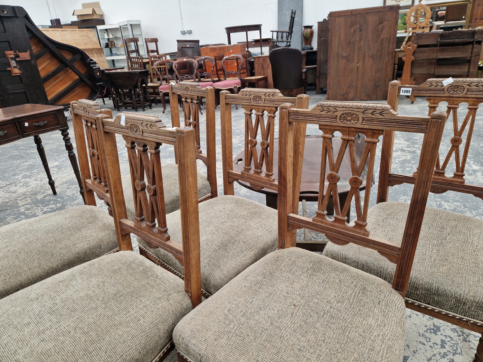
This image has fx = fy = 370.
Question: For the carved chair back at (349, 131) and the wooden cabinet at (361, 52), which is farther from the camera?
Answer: The wooden cabinet is farther.

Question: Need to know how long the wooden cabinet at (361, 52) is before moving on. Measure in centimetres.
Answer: Somewhere around 125.2 cm.

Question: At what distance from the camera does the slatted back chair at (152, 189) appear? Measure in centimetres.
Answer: Close to 112.9 cm.

